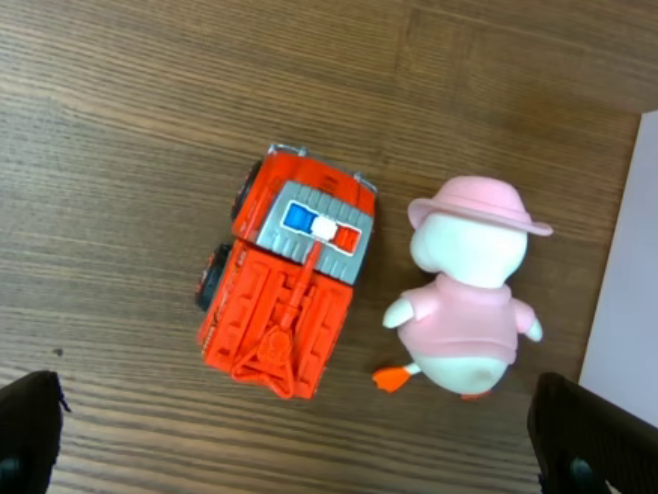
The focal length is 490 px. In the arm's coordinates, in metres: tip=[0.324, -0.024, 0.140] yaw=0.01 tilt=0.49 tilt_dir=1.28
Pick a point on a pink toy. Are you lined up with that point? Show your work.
Pink toy: pixel (459, 318)
Going straight down, the gripper lands at: (259, 317)
Offset right in the picture ≈ 0.092 m
Offset up in the picture ≈ -0.008 m
Picture right, in the arm's axes = (cos(yaw), sin(yaw)) = (cos(0.01), sin(0.01)) = (1.000, 0.010)
Picture up, in the arm's axes = (-sin(yaw), cos(yaw)) = (-0.010, 1.000)
Move = offset right × picture right + offset up × picture up = 0.092 × (1.000, 0.010) + (-0.008) × (-0.010, 1.000) = (0.092, -0.007) m
Target = tip + move = (0.324, -0.024) + (0.092, -0.007) = (0.416, -0.031) m
Distance to move = √(0.092² + (-0.007)²) = 0.092 m
Lined up (within 0.02 m)? 0.092 ≥ 0.02, so no
